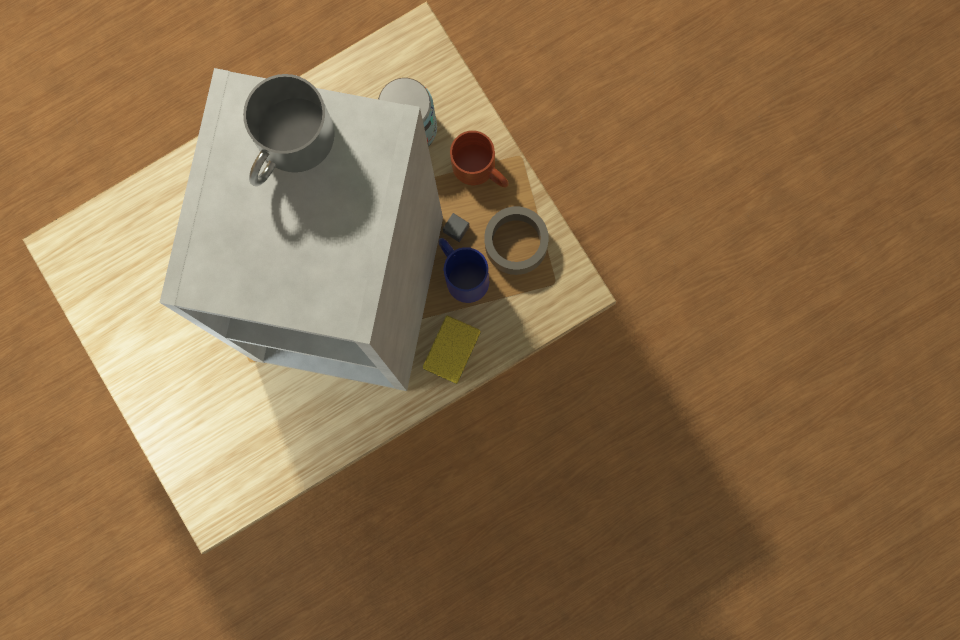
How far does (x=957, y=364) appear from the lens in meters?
2.800

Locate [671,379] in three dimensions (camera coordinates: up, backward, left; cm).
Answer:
(-12.1, -280.6, -38.9)

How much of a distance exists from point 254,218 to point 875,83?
1.731 meters

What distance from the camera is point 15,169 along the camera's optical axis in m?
2.893

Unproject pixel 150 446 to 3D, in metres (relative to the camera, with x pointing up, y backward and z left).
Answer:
(-0.198, -2.160, 0.516)

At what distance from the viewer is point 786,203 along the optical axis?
9.360 feet

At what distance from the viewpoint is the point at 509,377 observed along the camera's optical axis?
9.228 ft

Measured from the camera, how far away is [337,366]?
2153 millimetres

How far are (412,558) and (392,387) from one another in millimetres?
717

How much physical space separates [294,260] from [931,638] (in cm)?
173.4

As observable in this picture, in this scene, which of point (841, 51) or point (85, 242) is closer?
point (85, 242)

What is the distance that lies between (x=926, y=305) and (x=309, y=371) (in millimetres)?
1351

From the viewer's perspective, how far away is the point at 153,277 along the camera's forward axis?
2.198 meters

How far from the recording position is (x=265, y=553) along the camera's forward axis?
2.772 metres

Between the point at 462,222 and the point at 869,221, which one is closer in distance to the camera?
the point at 462,222

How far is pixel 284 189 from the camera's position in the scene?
159.6cm

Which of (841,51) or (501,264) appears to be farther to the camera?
(841,51)
